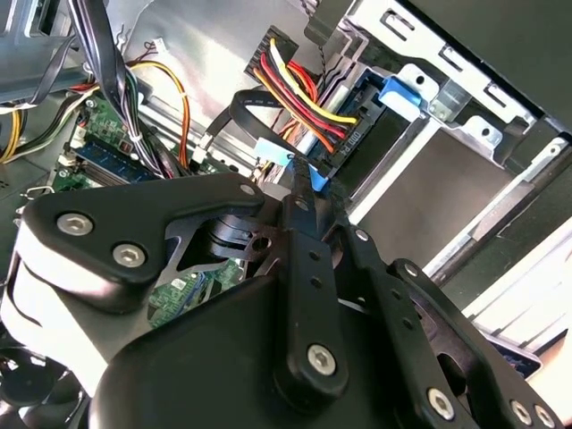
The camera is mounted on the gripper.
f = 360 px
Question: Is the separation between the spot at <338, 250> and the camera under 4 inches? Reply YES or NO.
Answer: NO

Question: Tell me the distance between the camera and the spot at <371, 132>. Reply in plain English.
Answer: Approximately 6.0 inches.

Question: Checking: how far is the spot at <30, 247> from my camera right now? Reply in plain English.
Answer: 2.6 inches from the camera.

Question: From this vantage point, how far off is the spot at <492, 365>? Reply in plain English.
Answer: Depth: 3.4 inches.

